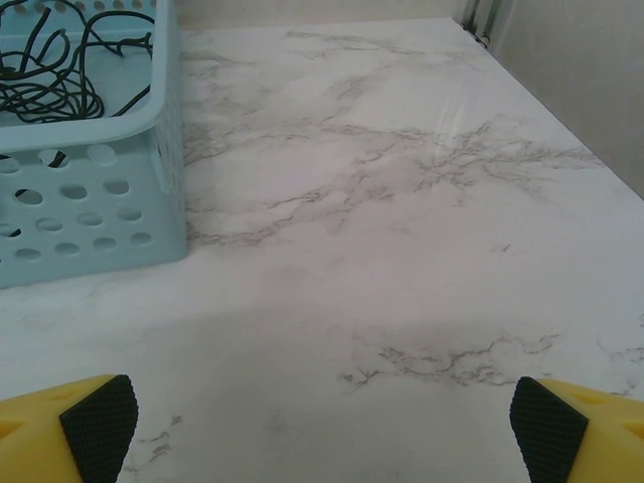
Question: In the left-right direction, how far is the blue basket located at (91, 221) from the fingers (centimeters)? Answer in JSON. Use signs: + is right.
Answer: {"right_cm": -9.1}

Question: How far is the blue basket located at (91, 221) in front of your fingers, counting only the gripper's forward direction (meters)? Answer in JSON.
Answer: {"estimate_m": 0.074}

